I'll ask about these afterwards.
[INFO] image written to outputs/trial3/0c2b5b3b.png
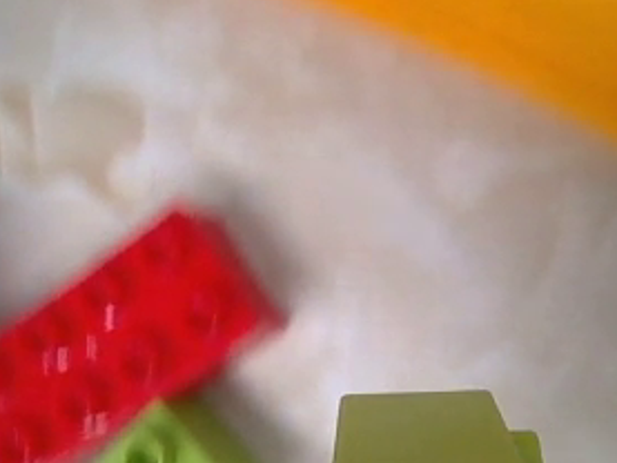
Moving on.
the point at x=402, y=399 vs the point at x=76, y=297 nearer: point at x=402, y=399
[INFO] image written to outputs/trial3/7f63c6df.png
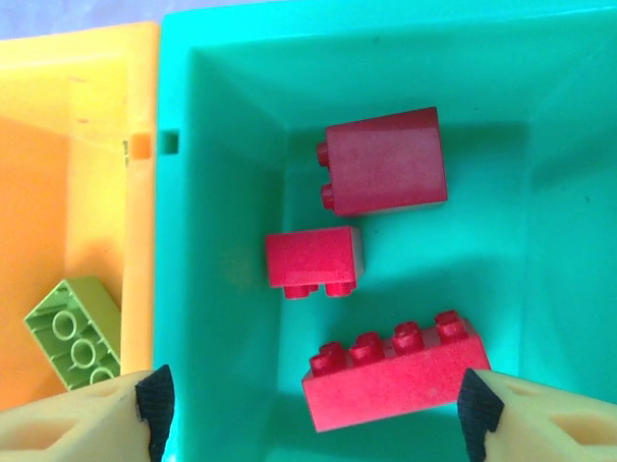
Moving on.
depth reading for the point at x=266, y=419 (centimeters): 16.6
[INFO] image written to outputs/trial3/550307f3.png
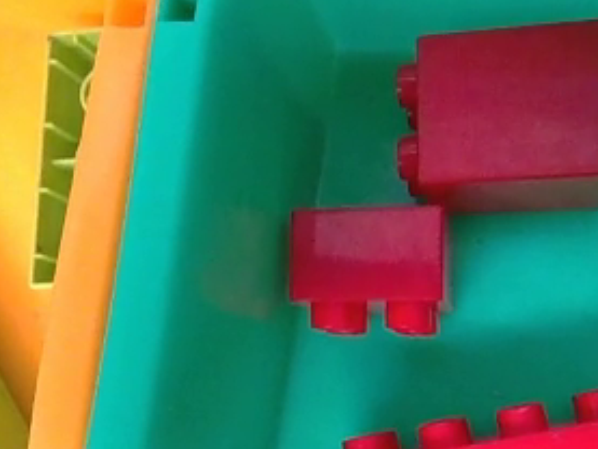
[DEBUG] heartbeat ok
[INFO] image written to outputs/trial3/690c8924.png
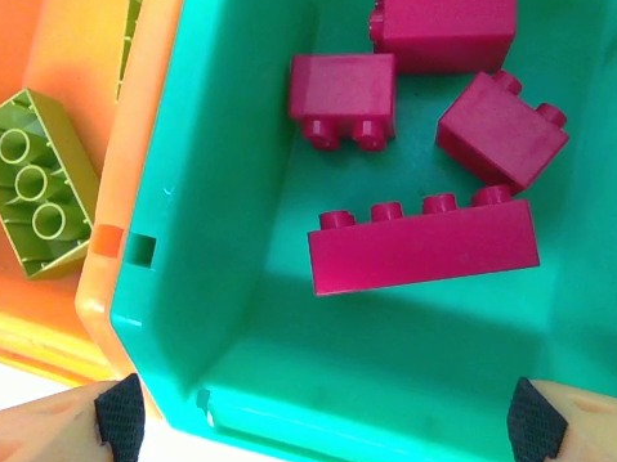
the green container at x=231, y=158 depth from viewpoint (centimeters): 13.4
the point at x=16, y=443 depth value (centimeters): 7.1
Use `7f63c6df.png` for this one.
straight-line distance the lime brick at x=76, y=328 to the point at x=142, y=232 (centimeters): 10.4
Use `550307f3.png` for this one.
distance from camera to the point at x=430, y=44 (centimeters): 17.7
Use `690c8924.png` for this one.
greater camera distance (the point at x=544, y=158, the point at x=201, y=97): point at x=544, y=158
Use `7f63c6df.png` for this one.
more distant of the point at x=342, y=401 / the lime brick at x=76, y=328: lime brick at x=76, y=328
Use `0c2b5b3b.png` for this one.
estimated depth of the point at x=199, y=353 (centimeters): 18.0
